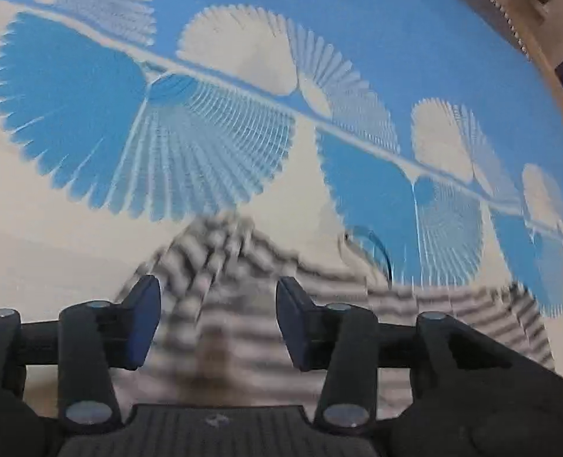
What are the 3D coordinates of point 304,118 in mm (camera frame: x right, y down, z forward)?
(22, -100, 393)

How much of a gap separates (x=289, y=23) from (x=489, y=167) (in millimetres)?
344

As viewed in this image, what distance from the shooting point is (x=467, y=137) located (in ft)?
1.89

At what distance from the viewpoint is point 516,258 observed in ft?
1.69

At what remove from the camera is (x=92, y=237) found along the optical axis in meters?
0.24

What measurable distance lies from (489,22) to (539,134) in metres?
0.42

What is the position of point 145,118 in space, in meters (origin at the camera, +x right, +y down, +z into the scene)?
(-0.096, -0.078, 0.294)

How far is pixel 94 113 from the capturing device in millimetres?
272

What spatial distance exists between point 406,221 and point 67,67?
0.33 m

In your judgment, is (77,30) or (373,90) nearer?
(77,30)

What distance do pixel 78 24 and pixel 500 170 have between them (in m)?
0.58

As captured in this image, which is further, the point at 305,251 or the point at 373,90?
the point at 373,90

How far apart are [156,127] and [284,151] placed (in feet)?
0.36

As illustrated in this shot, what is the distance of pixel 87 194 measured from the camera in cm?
24.7

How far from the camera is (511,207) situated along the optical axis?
1.854ft

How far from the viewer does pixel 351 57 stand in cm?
49.6

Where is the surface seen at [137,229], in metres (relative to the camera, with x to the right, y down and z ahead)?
(-0.087, 0.001, 0.256)

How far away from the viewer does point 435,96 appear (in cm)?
57.5

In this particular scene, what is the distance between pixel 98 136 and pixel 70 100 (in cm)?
3.4

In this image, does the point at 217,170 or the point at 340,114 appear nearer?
the point at 217,170

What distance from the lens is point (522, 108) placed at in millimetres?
810

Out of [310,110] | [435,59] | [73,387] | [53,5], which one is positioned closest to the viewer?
[73,387]

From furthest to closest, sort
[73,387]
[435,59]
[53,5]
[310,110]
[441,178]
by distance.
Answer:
[435,59]
[441,178]
[310,110]
[53,5]
[73,387]
